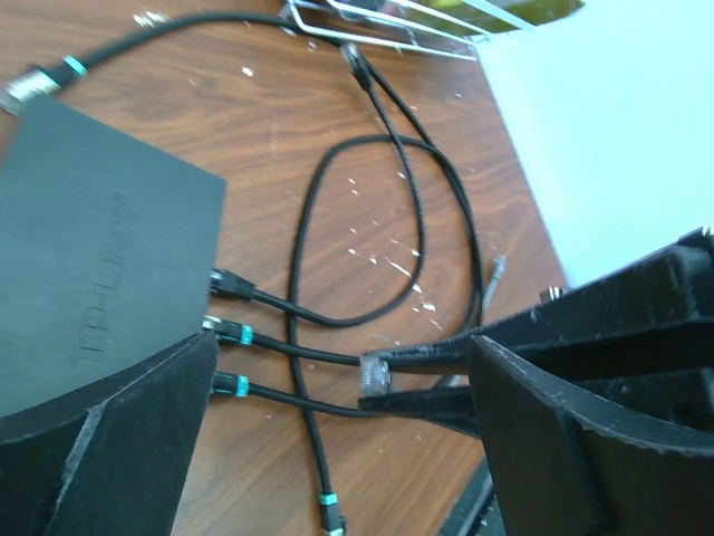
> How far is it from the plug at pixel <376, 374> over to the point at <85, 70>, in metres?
0.228 metres.
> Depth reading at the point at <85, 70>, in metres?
0.236 metres.
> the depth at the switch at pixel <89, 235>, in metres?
0.197 metres.
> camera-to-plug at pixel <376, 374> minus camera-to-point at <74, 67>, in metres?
-0.058 metres.
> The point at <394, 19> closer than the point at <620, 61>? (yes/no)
Yes.
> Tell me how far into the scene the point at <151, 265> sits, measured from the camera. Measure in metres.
0.214 metres.
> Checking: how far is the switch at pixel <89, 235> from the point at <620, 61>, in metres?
0.757 metres.
